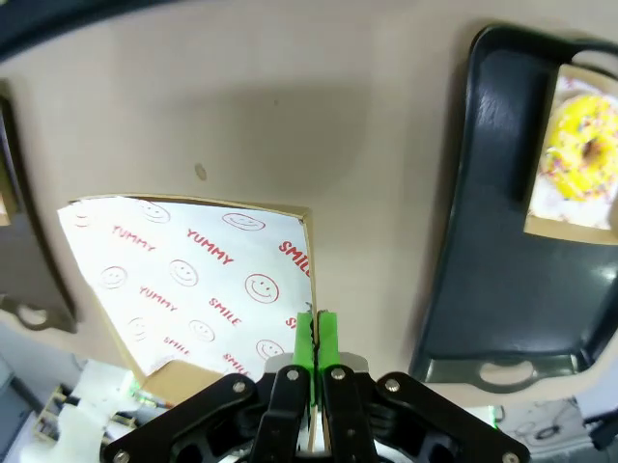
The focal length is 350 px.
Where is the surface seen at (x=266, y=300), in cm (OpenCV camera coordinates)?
(-2.0, 2.7, 15.4)

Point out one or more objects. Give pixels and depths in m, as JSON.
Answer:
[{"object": "paper-lined cardboard box", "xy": [194, 280], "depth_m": 0.153}, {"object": "yellow donut", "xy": [584, 149], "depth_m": 0.211}]

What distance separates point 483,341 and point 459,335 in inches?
1.51

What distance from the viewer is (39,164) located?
331 millimetres

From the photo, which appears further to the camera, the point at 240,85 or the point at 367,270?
the point at 367,270

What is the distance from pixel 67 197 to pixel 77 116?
4.24 inches

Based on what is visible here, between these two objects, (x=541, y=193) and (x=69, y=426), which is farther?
(x=69, y=426)

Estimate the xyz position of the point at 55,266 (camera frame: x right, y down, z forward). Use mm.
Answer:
(-367, 39, 411)

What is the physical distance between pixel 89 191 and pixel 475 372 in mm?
519

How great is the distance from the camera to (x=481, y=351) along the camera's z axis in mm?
385

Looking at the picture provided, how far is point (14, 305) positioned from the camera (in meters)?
0.483

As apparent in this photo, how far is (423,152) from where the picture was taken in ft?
0.918

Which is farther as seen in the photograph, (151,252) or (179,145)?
(179,145)

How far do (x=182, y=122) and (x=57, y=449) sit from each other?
737 mm

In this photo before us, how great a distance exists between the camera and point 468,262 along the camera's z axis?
1.057 ft

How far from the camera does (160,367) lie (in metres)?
0.194

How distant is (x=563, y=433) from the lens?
6.768 ft

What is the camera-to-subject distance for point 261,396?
0.327ft
